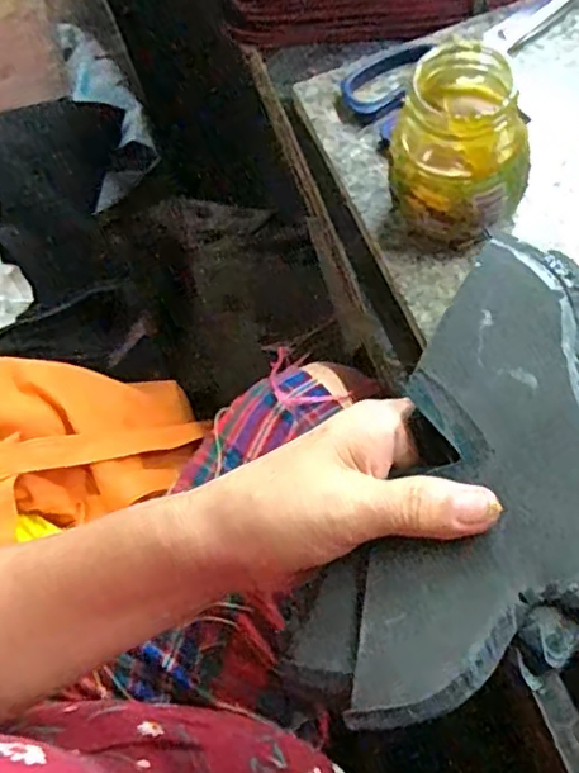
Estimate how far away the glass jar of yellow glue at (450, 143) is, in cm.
35.4
